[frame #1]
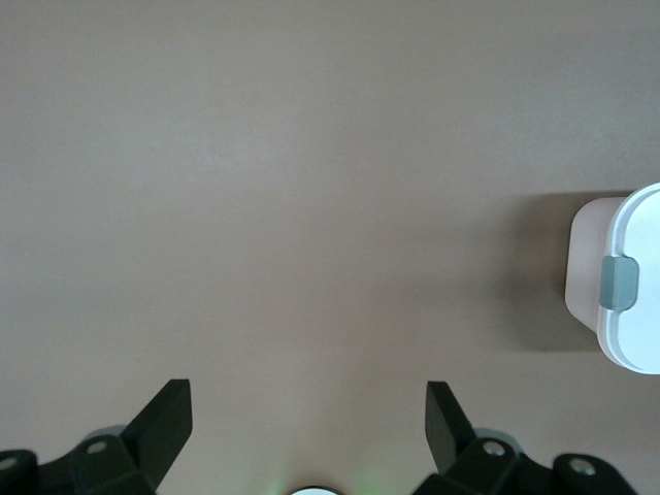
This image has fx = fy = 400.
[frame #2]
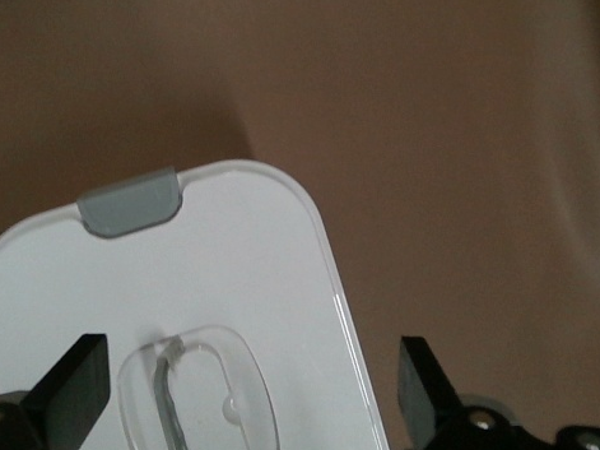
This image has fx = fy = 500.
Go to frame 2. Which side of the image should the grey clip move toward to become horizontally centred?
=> right
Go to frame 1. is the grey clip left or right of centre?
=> right
